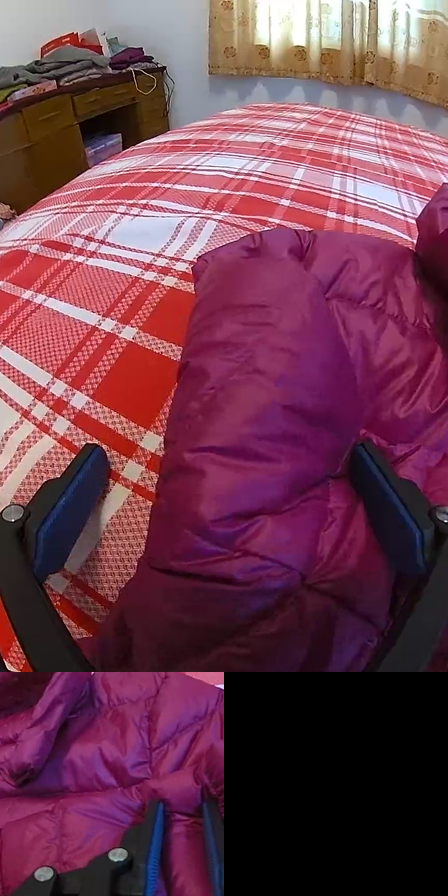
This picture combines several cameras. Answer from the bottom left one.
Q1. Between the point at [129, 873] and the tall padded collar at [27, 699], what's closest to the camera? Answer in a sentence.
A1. The nearer one is the point at [129, 873].

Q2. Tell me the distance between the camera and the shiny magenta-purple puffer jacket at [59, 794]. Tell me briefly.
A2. 13.7 cm from the camera.

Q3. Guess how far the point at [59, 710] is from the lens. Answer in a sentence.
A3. That's 13.3 cm.

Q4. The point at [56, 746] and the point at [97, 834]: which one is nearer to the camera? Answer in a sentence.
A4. The point at [97, 834] is the nearer one.

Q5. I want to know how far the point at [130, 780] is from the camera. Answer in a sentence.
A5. The depth is 12.3 cm.

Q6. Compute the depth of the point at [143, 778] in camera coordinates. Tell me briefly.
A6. 12.2 cm or so.

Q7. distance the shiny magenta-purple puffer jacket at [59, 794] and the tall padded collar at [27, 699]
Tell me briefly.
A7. About 11.3 cm, straight-line.

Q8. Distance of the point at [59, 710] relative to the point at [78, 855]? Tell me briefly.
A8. 7.9 cm

